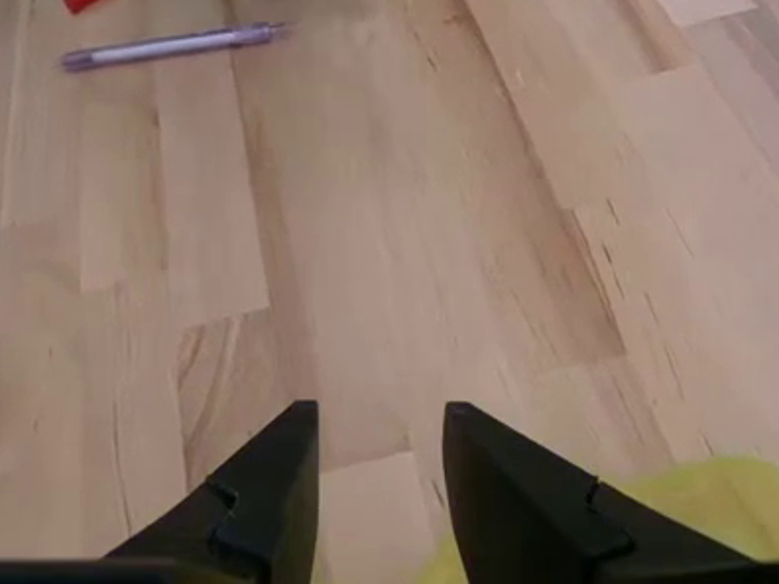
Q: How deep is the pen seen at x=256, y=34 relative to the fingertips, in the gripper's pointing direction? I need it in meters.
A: Around 0.310m
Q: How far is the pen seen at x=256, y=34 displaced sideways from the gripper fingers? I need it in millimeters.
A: Left 53mm
